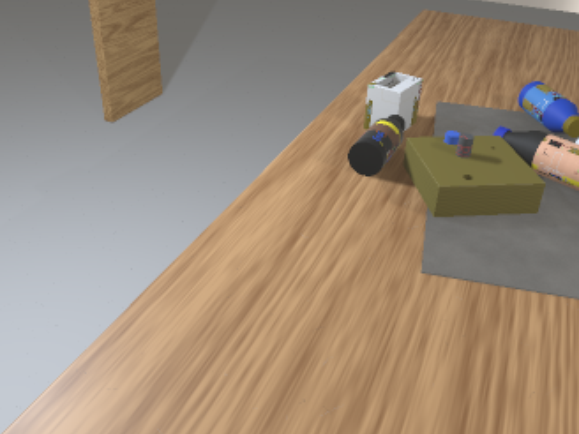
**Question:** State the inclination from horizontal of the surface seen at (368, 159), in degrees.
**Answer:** Approximately 90 deg

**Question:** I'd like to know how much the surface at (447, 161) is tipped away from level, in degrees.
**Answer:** Approximately 1 deg

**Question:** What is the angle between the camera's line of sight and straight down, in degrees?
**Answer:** Approximately 57 deg

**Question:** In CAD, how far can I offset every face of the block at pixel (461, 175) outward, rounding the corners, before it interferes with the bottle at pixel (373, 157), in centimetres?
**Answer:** Approximately 1.3 centimetres

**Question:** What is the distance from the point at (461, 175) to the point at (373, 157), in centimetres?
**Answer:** Approximately 11.6 centimetres

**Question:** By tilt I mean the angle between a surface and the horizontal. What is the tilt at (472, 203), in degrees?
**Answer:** Approximately 90 deg

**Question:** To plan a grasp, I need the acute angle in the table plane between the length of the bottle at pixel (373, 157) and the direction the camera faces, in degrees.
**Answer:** Approximately 25 deg

